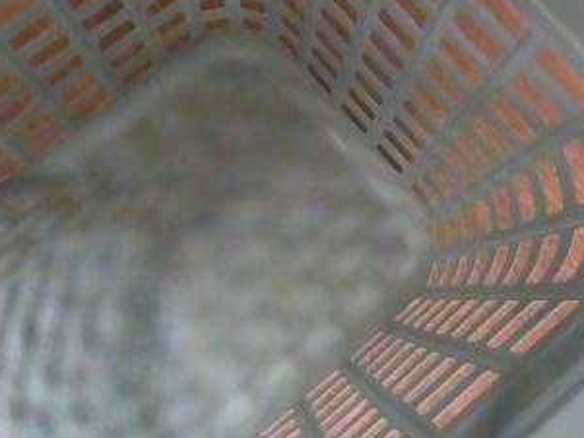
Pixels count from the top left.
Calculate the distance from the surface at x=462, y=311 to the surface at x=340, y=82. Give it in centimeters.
17 cm
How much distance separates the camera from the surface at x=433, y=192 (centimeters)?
40 cm
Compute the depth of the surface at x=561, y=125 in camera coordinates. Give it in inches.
9 in
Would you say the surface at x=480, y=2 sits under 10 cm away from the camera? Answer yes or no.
no
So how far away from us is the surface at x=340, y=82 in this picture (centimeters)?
40 cm
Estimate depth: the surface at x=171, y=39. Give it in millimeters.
422 mm
